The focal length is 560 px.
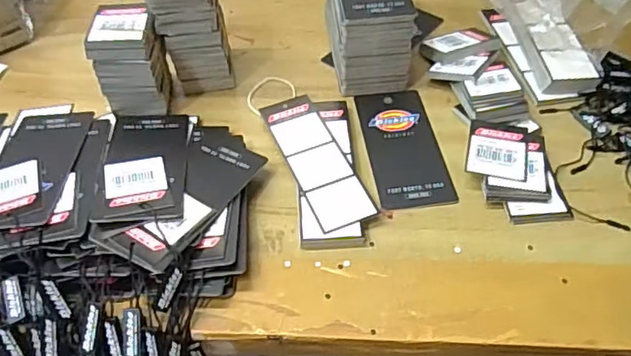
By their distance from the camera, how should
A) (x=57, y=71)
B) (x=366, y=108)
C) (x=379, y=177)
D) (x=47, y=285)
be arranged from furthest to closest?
1. (x=57, y=71)
2. (x=366, y=108)
3. (x=379, y=177)
4. (x=47, y=285)

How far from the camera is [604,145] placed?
37.6 cm

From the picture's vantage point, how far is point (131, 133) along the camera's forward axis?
0.37m

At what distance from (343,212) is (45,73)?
0.924ft

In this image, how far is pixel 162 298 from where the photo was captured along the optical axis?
0.30m

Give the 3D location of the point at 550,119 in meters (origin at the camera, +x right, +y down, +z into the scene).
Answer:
(0.167, -0.041, 0.397)

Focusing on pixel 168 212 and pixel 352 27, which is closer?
pixel 168 212

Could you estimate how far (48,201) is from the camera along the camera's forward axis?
0.32 metres

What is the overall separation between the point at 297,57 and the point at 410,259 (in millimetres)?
204

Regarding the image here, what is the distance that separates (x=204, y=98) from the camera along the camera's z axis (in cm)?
41.9

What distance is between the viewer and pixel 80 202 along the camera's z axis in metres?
0.32

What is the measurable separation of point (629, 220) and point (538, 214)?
0.05 m

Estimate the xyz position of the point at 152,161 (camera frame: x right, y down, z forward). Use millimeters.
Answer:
(-101, -10, 348)

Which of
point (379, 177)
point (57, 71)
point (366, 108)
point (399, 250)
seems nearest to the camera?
point (399, 250)

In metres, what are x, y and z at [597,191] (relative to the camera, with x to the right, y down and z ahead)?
(0.180, 0.008, 0.355)

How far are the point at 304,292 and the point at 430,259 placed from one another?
7.6cm

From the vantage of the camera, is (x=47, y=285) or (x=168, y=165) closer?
(x=47, y=285)

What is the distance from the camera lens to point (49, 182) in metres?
0.33

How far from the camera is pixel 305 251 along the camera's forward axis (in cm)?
33.0

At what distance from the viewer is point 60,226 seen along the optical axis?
12.19 inches

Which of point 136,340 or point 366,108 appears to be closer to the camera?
point 136,340

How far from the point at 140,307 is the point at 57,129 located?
0.491 feet

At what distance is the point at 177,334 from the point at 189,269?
0.04 metres
